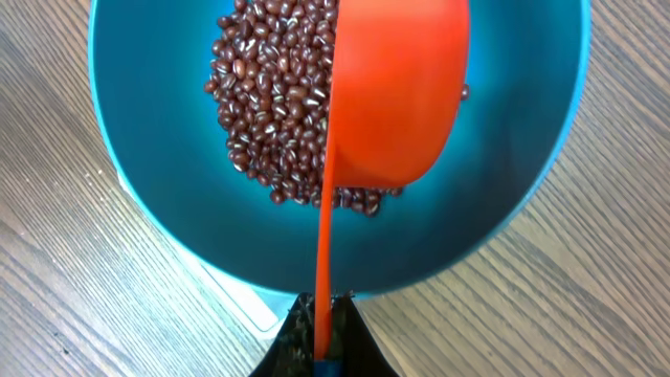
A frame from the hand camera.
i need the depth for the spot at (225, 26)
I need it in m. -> 0.17 meters
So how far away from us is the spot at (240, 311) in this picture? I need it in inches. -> 9 inches
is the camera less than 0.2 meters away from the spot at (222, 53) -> yes
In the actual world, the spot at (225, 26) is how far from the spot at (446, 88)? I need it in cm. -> 12 centimeters
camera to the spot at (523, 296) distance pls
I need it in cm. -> 20 centimeters
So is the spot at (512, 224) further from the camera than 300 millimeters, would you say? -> no
